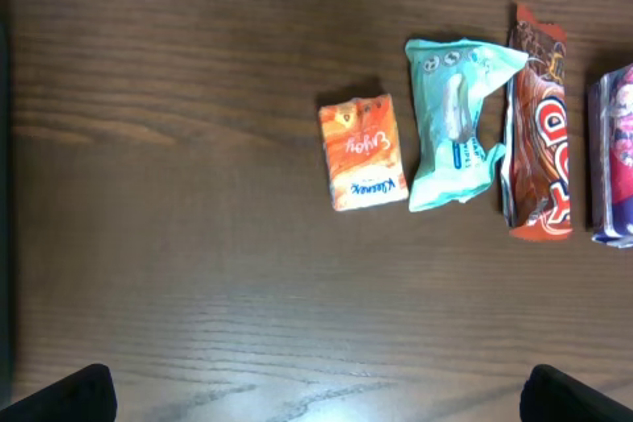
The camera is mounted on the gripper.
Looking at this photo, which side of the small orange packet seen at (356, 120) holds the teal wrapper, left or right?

right

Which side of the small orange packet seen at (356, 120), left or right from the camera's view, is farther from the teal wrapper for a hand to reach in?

left

